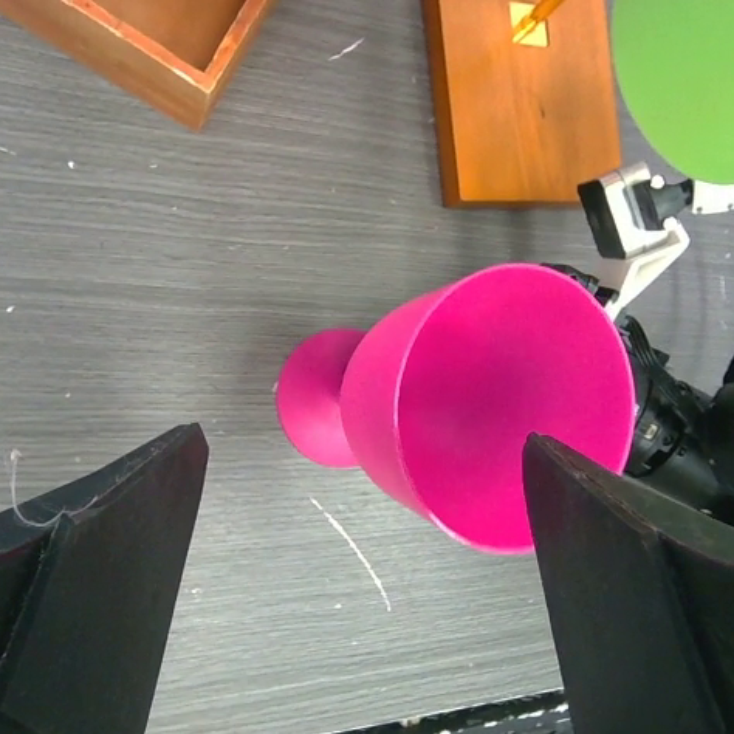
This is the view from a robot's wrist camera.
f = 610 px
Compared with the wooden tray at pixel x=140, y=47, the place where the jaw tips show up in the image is lower.
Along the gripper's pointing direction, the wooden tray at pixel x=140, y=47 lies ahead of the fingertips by 18.1 cm.
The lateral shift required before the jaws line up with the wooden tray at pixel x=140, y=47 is 9.5 cm to the left.
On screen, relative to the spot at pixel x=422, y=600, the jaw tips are higher.
